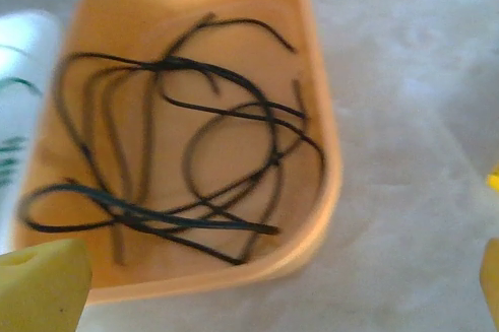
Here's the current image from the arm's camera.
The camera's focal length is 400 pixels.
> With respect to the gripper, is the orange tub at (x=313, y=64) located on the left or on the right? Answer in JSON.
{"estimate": "right"}
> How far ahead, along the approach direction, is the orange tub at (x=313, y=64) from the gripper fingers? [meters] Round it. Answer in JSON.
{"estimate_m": 0.13}
